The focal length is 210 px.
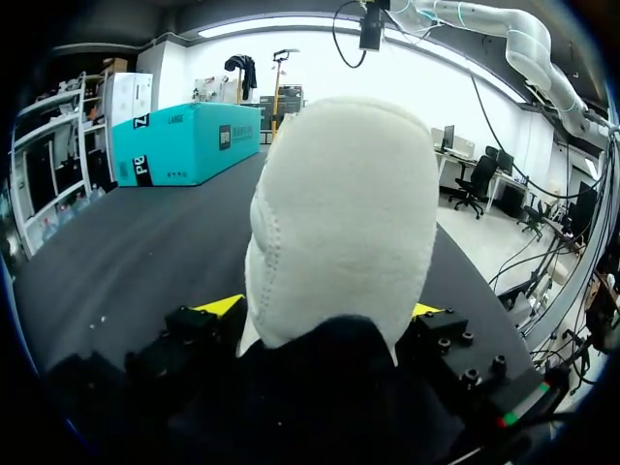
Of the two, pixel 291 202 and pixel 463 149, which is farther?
pixel 463 149

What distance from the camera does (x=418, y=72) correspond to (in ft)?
7.407

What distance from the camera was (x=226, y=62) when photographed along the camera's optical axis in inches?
65.96

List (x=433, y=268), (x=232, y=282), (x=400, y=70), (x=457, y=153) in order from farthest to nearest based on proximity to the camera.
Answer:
(x=457, y=153)
(x=400, y=70)
(x=433, y=268)
(x=232, y=282)

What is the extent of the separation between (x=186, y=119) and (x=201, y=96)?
351.9 cm

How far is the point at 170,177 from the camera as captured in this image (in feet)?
1.031

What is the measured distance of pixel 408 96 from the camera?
98.53 inches

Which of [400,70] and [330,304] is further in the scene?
[400,70]

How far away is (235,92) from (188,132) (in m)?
2.932

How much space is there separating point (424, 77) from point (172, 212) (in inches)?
144.96

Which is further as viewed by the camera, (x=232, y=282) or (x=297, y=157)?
(x=232, y=282)

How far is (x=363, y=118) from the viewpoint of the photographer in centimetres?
6.4

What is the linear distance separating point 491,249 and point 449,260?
7.651 feet

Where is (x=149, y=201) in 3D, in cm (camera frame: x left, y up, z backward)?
(28.4, 4.0, -25.8)

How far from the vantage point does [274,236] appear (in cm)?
7.2

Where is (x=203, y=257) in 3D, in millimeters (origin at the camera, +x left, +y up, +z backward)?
(103, -29, -163)

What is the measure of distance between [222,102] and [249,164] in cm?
299.0

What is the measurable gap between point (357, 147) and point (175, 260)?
0.179 m

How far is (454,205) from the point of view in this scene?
8.783 ft

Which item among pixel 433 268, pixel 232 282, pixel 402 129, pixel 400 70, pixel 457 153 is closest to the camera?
pixel 402 129

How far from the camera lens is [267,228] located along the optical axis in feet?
0.239

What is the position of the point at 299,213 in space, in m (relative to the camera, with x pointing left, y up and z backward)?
(0.006, 0.004, -0.070)

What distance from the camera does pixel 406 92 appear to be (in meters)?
2.470
